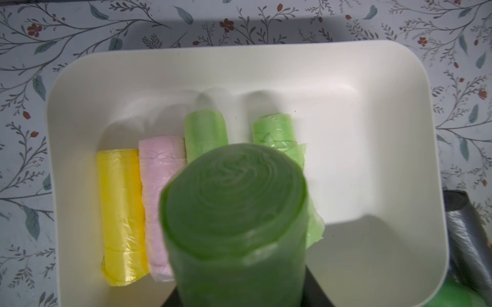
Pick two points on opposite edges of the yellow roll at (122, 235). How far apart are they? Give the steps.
Actual size ≈ 12.8 cm
Endpoints: (116, 150), (126, 284)
Size in pixels = √((126 − 116)² + (284 − 150)²) = 134 px
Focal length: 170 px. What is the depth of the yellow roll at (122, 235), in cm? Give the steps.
Distance = focal length × actual size / size in pixels = 170 × 12.8 / 134 = 16.2 cm
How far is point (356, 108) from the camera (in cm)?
24.3
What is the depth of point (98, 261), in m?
0.175
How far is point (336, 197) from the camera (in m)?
0.240
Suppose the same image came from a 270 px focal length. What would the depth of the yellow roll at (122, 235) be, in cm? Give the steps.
Distance = focal length × actual size / size in pixels = 270 × 12.8 / 134 = 25.8 cm
